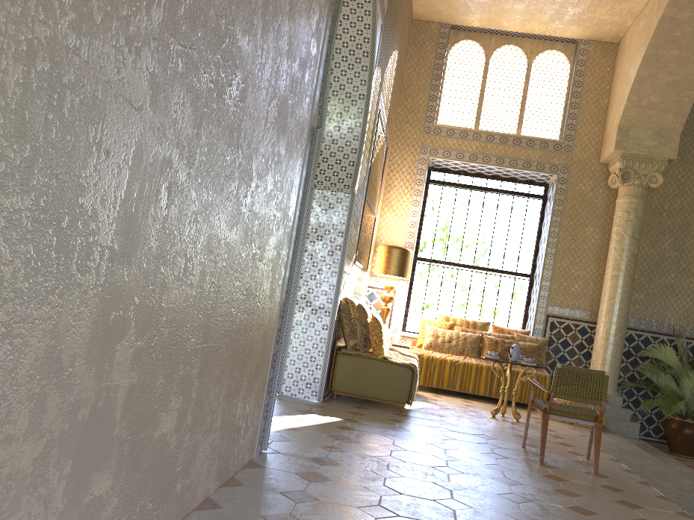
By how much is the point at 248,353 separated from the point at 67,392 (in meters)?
2.64

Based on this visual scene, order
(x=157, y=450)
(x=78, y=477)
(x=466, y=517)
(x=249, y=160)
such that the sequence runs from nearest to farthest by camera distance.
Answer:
1. (x=78, y=477)
2. (x=157, y=450)
3. (x=249, y=160)
4. (x=466, y=517)

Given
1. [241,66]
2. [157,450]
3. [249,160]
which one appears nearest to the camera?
[157,450]

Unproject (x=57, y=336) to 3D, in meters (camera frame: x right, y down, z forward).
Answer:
(-1.05, 0.28, 2.41)

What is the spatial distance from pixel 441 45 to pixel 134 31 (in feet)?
43.3

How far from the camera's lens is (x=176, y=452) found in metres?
3.84

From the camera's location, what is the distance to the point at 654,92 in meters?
12.7

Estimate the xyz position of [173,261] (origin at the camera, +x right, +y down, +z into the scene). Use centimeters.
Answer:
(-88, 1, 338)

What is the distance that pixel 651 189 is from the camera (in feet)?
46.5

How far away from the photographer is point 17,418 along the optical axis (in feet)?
7.30

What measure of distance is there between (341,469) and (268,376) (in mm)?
1089

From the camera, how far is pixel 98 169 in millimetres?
2532

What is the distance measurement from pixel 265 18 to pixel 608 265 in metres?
11.0

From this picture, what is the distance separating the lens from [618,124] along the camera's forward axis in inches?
521

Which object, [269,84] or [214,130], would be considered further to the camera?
[269,84]

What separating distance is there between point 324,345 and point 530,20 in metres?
8.77

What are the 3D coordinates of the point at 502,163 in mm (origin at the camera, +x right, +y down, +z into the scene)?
(3401, -2119, 14568)

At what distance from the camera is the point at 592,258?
14186mm

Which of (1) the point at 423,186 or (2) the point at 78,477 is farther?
(1) the point at 423,186

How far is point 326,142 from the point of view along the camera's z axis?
9.89 m

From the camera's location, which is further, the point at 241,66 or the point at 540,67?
the point at 540,67

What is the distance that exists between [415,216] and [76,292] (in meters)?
12.5

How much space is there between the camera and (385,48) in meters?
10.9
